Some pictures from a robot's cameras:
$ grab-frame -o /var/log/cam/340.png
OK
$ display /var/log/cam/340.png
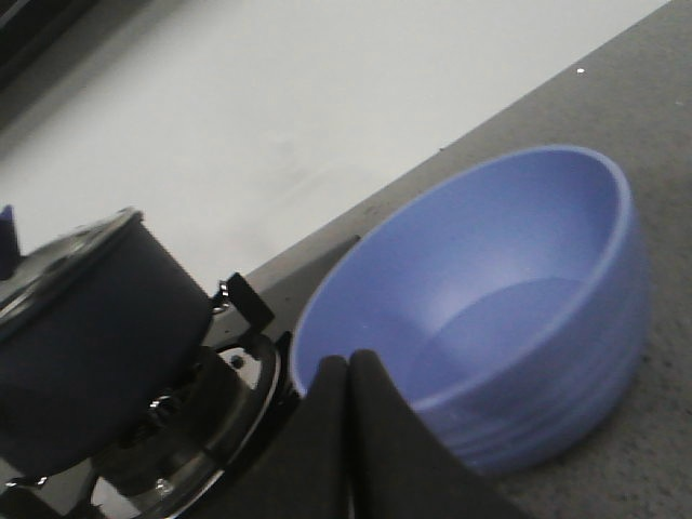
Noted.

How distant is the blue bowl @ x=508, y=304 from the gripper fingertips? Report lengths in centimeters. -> 17.3
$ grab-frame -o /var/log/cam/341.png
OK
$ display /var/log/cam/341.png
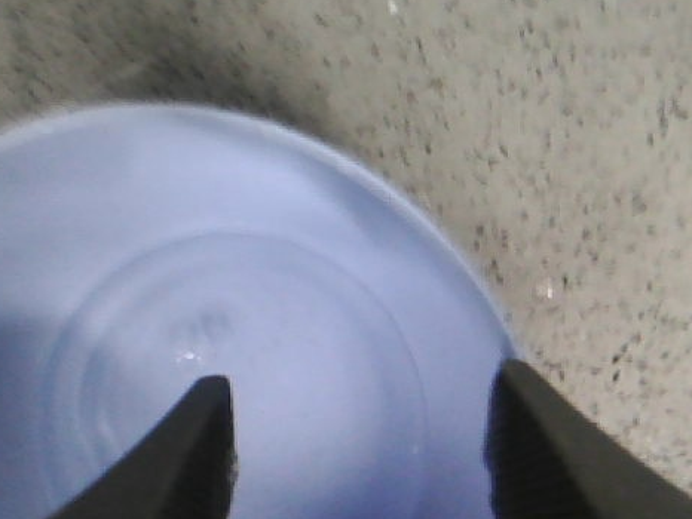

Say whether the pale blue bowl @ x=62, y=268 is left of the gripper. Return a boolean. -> True
